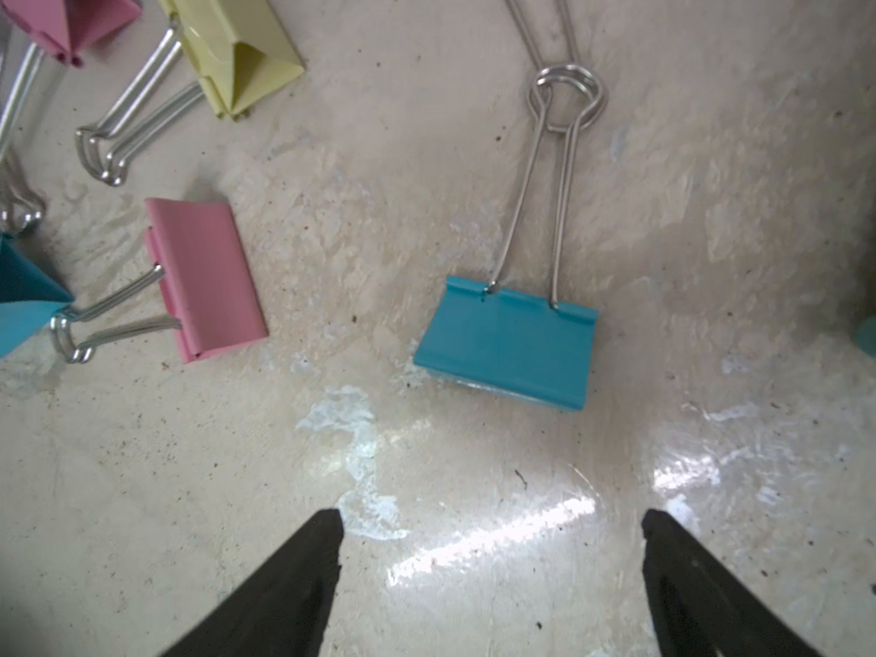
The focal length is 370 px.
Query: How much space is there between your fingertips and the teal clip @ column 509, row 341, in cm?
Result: 5.0
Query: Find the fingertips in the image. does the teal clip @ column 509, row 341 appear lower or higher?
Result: higher
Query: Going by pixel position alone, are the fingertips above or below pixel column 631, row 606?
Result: above
